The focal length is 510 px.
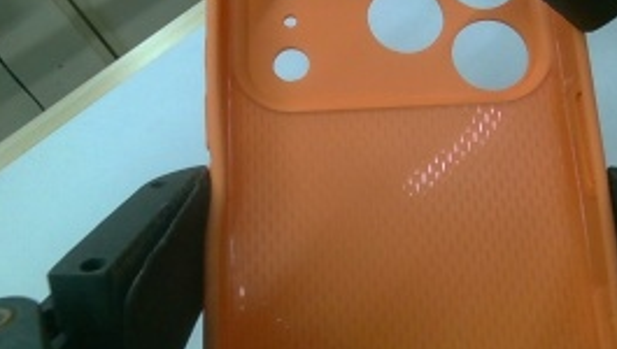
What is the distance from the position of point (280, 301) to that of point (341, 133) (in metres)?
0.032

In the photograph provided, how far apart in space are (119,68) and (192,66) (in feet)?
0.441

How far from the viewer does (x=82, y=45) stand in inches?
55.01

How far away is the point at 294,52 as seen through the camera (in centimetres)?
9.9

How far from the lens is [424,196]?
9.0cm

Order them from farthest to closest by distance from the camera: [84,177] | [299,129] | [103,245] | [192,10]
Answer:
[192,10], [84,177], [299,129], [103,245]

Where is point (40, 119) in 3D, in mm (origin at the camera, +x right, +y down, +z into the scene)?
(-229, -47, 456)

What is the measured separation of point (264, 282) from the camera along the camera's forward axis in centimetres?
8.9

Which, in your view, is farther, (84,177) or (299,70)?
(84,177)

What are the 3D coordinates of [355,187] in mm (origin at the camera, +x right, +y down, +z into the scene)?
(9, 2, 91)

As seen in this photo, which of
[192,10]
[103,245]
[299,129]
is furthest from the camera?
[192,10]

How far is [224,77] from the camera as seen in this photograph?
0.095 m

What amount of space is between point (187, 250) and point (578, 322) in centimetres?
6.7

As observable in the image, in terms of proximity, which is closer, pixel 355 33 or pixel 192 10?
pixel 355 33

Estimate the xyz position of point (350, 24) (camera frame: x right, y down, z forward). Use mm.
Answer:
(8, -30, 99)

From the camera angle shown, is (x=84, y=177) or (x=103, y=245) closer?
(x=103, y=245)

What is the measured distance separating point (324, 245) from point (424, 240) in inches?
0.70

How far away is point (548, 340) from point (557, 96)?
4.4cm

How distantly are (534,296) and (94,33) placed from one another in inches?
59.31

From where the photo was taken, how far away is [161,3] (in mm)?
1477

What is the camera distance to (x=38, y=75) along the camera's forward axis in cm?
135.6

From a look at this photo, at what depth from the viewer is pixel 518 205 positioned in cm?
8.8

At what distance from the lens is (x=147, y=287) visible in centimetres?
6.9
